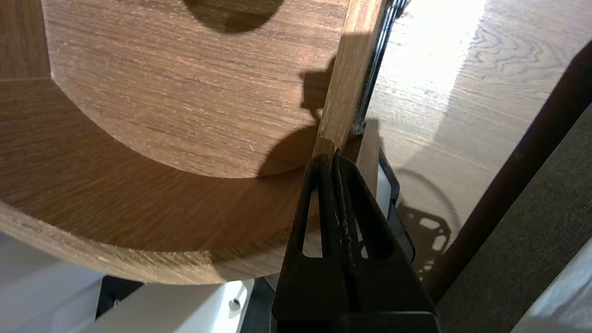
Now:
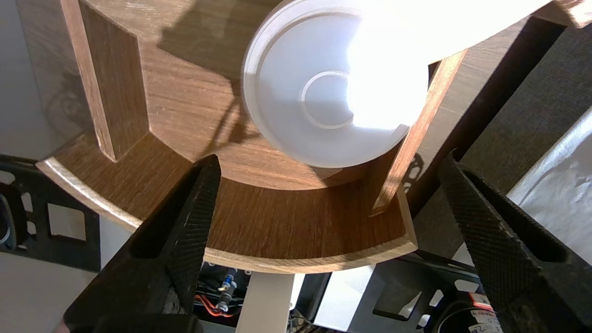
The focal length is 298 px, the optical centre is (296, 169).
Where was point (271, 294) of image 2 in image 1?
[111, 321]
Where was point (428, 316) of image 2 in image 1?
out of view
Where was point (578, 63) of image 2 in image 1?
out of view
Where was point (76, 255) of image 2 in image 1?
out of view
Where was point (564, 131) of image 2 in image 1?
out of view
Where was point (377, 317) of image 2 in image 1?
out of view
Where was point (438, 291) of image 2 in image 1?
out of view
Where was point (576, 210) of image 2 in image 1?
out of view
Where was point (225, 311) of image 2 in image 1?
out of view
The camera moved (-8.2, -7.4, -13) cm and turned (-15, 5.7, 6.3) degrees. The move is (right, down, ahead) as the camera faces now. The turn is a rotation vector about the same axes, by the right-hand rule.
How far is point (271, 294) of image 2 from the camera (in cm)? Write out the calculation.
Same point in image 1: (111, 321)
Lens distortion: small
With the camera's turn undone = (111, 321) rotated by (15, -5.7, -6.3) degrees = (102, 258)
Parallax in x = 102 - 271 = -169 px
Pixels from centre = 102 - 296 = -194 px
Depth = (focal length * move right - pixels from centre * move ahead) / parallax = (298 * (-8.2) - (-194) * (-13)) / (-169) = (-2443.6 - 2522) / (-169) = -4965.6 / (-169) = 29.4 cm
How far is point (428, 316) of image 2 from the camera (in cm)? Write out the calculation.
Same point in image 1: out of view, so can't triangulate
Estimated depth ≈ 42.1 cm
